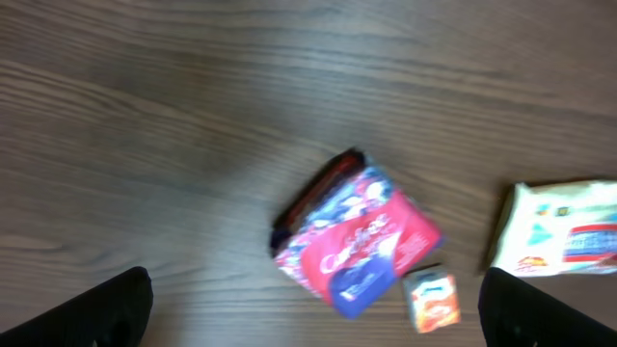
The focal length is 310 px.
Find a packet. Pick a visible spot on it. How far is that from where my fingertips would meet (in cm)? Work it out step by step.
Where the fingertips would meet: at (306, 285), depth ≈ 9.5 cm
Packet: at (354, 232), depth ≈ 27.3 cm
Ahead = object depth - fingertip depth = 27.3 - 9.5 = 17.8 cm
Right of the fingertips ≈ 4.0 cm
Down from the fingertips ≈ 1.7 cm
Distance = √(ahead² + right² + down²) = √(17.8² + 4.0² + 1.7²) = 18.3 cm
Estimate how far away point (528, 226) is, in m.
0.337
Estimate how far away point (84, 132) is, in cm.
27.4
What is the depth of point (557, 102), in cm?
33.2
